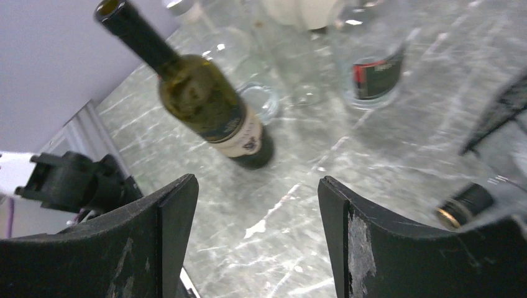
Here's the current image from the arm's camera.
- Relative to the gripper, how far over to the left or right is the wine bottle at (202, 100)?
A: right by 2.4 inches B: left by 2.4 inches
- B
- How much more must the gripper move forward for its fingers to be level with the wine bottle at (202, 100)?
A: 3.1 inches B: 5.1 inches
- B
